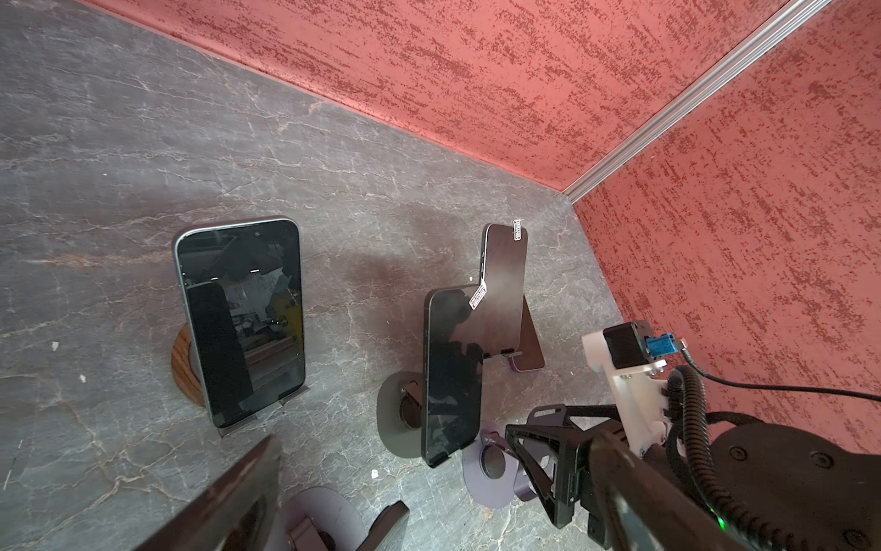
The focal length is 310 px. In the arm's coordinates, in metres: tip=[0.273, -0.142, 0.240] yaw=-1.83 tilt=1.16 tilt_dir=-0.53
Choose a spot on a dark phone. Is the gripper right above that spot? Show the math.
Dark phone: at (236, 261)
Going straight down, the gripper lands at: (283, 487)
Offset right in the image ≈ -0.079 m
Offset up in the image ≈ 0.106 m
Image right, in the arm's axes = (cos(yaw), sin(yaw)) = (cos(-1.83), sin(-1.83)) = (-0.256, -0.967)
Image up, in the arm's axes = (-sin(yaw), cos(yaw)) = (0.967, -0.256)
Move = offset right * image right + offset up * image up = -0.079 * (-0.256, -0.967) + 0.106 * (0.967, -0.256) = (0.123, 0.049) m
Target = tip + move = (0.273, -0.142) + (0.123, 0.049) = (0.396, -0.093) m
Distance to move = sqrt(0.123^2 + 0.049^2) = 0.132 m
Lined up (within 0.02 m)? 0.132 >= 0.02, so no
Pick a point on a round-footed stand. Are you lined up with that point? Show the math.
Round-footed stand: at (487, 475)
Going straight down, the gripper lands at: (283, 487)
Offset right in the image ≈ 0.218 m
Offset up in the image ≈ 0.014 m
Image right, in the arm's axes = (cos(yaw), sin(yaw)) = (cos(-1.83), sin(-1.83)) = (-0.256, -0.967)
Image up, in the arm's axes = (-sin(yaw), cos(yaw)) = (0.967, -0.256)
Move = offset right * image right + offset up * image up = 0.218 * (-0.256, -0.967) + 0.014 * (0.967, -0.256) = (-0.042, -0.214) m
Target = tip + move = (0.273, -0.142) + (-0.042, -0.214) = (0.231, -0.356) m
Distance to move = sqrt((-0.042)^2 + (-0.214)^2) = 0.218 m
Lined up (within 0.02 m)? 0.218 >= 0.02, so no
